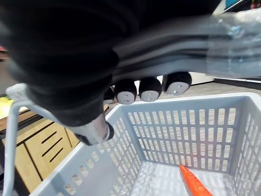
- What distance is the surface at (175,122) from the camera at (cm)? Tell me briefly.
- Close to 27.4 cm.
- How much distance separates the camera from the surface at (88,142) (cm)? Tell me briefly.
- Roughly 8.9 cm from the viewpoint.
- What's the depth of the surface at (153,80) in this frame (cm)? Tell me briefly.
- 8.6 cm or so.
- Tell me the distance from the viewpoint to the surface at (198,167). (Unit: cm) Tell me briefly.
- About 30.1 cm from the camera.
- In this photo, does the surface at (225,180) lie less than 16 cm from the point the shot was taken from? Return a boolean.
- false
- Judging by depth only, is the surface at (255,63) nearer to the viewer than the surface at (119,159)? Return a boolean.
- true
- I want to know how far the surface at (175,122) is from the surface at (255,63). (Unit: cm) Tell me briefly.
- approx 22.5 cm
- need distance the surface at (153,80) to the surface at (119,159)
(Unit: cm) Tell me briefly.
- Looks like 26.2 cm.
